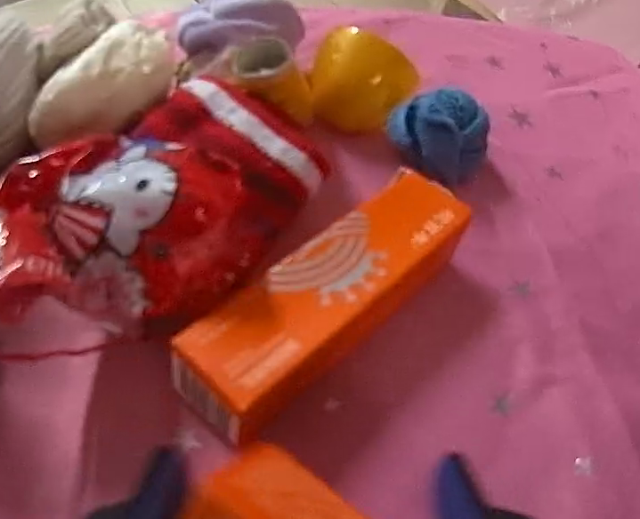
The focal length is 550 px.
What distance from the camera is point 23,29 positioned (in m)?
0.172

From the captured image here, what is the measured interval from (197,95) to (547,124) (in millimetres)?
164

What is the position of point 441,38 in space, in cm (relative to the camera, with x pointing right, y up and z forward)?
(6.6, 12.3, 28.0)

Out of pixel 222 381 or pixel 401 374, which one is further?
pixel 401 374

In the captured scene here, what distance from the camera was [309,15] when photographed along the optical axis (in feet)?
0.922

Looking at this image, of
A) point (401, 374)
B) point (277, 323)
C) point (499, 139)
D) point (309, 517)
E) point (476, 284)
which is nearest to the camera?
point (309, 517)

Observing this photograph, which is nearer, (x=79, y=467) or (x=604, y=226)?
(x=79, y=467)

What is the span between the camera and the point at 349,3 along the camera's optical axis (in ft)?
6.868

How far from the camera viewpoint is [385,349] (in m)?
0.148

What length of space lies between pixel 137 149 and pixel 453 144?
0.106 meters

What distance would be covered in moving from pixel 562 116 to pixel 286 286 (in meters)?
0.188

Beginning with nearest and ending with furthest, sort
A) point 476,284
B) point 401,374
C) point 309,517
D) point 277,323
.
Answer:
point 309,517
point 277,323
point 401,374
point 476,284

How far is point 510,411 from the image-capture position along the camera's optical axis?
13.9 centimetres

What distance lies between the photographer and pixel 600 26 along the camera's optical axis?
127.8 cm

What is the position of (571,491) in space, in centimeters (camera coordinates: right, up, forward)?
(6.7, -5.9, 12.4)

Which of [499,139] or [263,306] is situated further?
[499,139]

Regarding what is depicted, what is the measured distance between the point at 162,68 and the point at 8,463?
0.431 feet

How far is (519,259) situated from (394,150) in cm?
6.5

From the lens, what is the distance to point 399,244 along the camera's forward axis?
145mm

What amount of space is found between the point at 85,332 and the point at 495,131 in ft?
0.597

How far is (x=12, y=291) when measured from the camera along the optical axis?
102 millimetres

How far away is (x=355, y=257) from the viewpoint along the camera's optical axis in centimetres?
14.0

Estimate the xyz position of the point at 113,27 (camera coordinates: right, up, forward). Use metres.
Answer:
(-0.072, 0.085, 0.174)
